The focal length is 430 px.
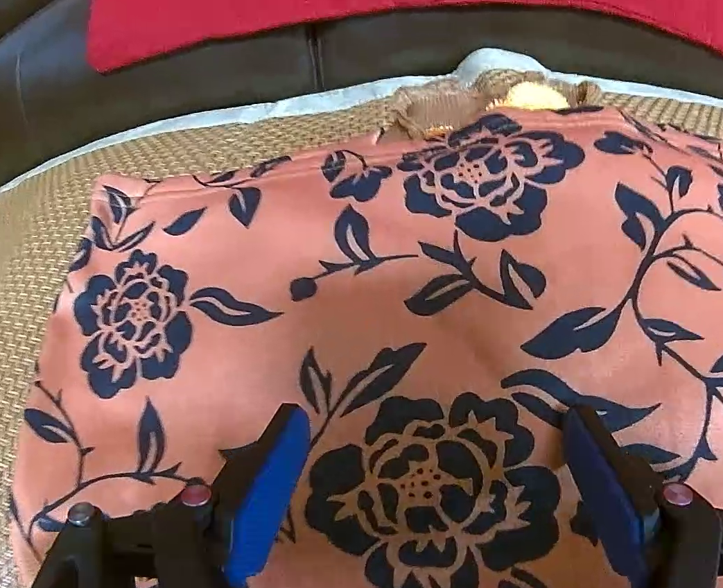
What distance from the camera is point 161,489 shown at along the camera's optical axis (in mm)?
136

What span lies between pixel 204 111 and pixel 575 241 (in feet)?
1.17

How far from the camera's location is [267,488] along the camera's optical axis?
8.9 centimetres

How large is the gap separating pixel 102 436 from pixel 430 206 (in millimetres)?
167

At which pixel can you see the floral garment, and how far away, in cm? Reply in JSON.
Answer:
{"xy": [434, 322], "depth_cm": 14.2}

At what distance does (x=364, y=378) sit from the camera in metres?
0.14

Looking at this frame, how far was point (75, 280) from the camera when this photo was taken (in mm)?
192

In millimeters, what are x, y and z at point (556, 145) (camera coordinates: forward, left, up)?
(166, -83, 66)

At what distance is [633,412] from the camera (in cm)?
10.4

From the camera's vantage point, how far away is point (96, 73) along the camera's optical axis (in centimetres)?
33.8

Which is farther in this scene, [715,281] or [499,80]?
[499,80]

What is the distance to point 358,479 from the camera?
0.12 meters

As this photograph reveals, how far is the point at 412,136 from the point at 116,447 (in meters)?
0.20

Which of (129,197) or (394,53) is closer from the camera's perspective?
(129,197)

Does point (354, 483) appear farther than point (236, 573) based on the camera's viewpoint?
Yes

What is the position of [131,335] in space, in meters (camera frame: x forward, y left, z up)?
(0.172, 0.104, -0.018)

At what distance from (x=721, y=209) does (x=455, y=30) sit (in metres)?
0.27

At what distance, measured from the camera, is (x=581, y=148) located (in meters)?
0.16
